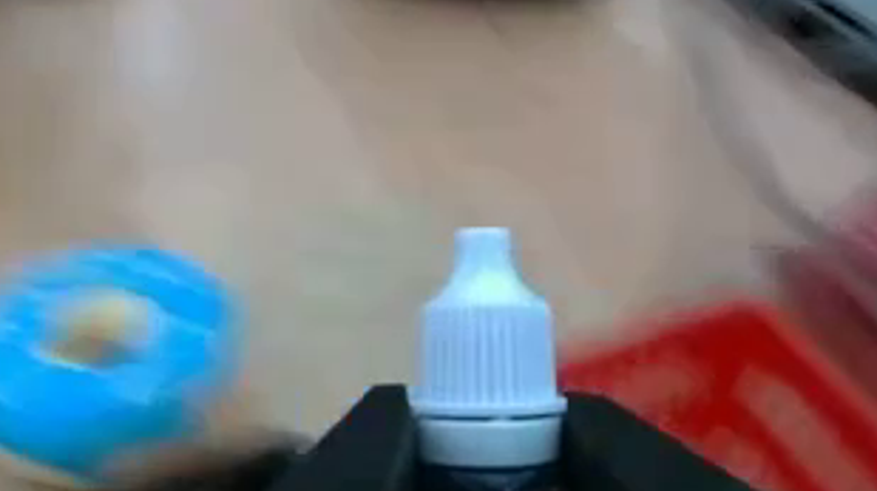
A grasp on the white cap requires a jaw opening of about 0.6 inches.
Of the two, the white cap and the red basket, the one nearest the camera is the white cap.
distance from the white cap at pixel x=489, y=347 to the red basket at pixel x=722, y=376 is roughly 6.5 inches
